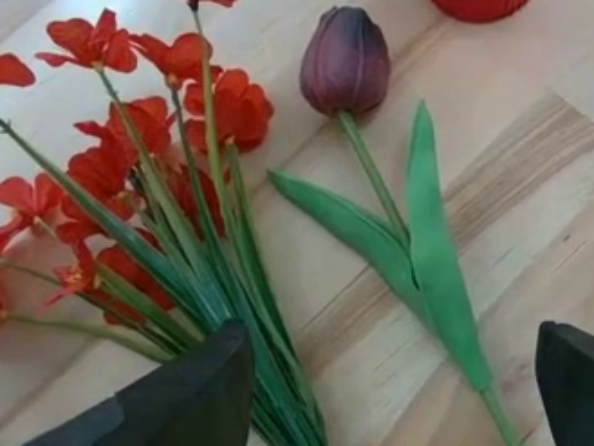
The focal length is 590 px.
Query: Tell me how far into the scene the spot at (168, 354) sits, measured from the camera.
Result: 224 mm.
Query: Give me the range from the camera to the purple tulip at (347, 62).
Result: 223 mm.
